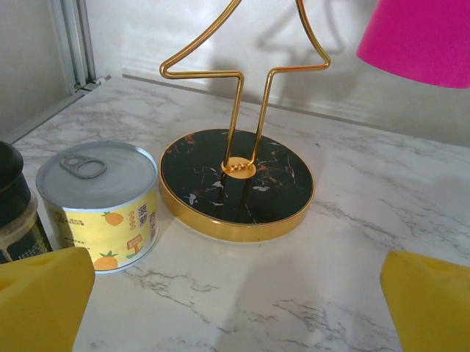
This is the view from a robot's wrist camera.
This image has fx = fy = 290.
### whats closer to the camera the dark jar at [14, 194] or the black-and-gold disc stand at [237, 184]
The dark jar.

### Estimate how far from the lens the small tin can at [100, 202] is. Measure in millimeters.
174 mm.

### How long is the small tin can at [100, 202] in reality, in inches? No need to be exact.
4 in.

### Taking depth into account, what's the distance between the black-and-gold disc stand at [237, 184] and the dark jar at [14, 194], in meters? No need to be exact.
0.17 m.

